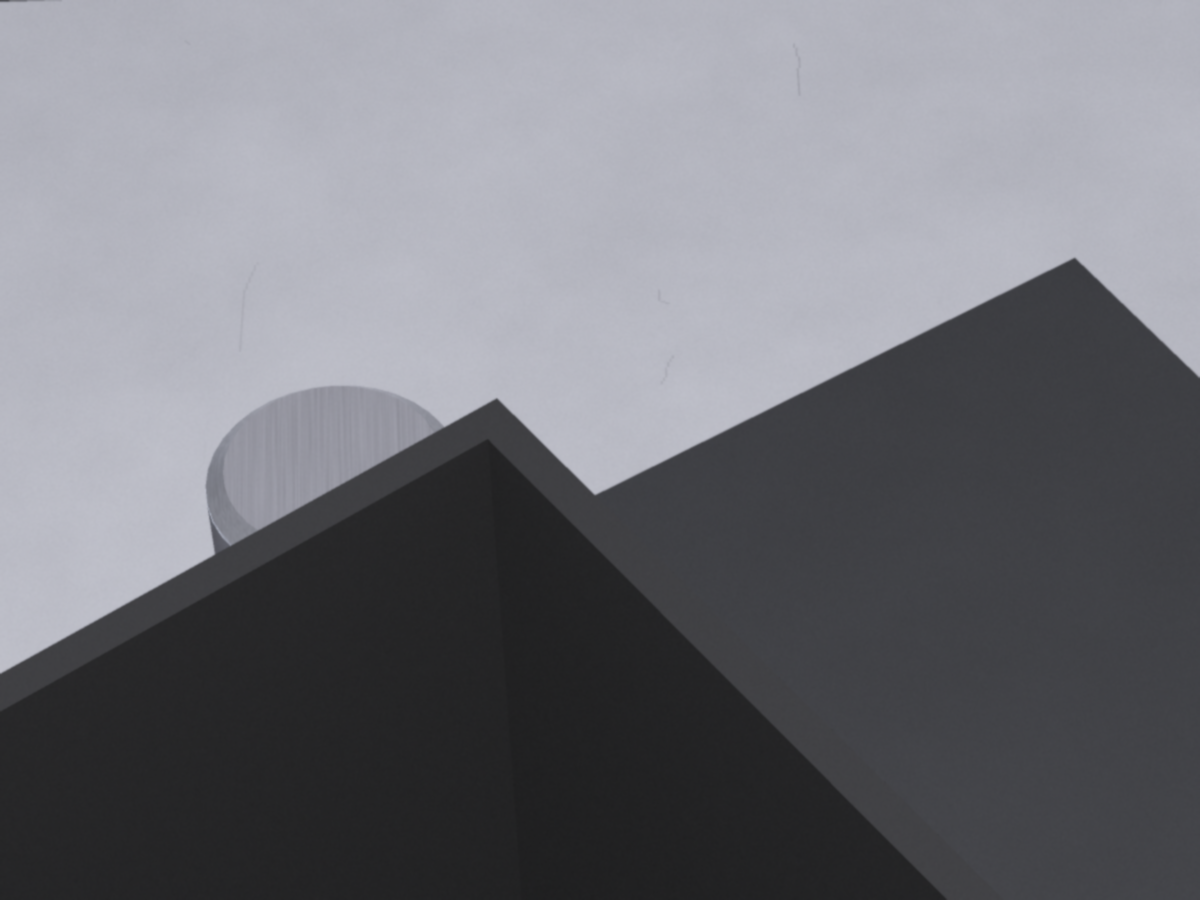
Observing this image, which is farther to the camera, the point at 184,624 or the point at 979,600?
the point at 979,600

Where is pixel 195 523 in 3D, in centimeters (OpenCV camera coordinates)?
(-10.1, 1.8, 96.6)

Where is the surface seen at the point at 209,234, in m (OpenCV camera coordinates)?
(-0.104, -0.058, 1.035)

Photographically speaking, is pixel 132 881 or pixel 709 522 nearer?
pixel 132 881

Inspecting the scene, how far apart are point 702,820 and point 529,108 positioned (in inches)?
14.01

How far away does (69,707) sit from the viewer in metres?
0.721

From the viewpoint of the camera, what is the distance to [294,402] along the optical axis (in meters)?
0.809

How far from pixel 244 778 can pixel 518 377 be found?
0.247 meters

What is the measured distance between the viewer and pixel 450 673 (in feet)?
2.600

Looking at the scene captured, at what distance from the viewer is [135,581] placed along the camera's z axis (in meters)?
0.953

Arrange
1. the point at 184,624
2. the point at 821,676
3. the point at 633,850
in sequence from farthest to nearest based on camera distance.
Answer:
the point at 821,676, the point at 633,850, the point at 184,624

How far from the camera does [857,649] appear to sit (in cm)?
88.0

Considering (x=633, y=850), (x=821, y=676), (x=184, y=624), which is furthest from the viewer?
(x=821, y=676)

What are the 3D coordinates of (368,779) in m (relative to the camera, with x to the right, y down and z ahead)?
(-0.048, 0.068, 0.797)

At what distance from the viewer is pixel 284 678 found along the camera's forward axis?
75.8 cm

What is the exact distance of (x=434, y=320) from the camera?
1.011m

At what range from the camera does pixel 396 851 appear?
0.821 meters

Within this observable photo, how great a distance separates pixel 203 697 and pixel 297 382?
26.0cm

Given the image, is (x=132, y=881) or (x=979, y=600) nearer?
(x=132, y=881)

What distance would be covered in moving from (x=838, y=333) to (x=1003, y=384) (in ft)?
0.261

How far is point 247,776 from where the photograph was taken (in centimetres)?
77.0

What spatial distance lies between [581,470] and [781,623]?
10.6 centimetres

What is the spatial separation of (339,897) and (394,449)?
0.319ft
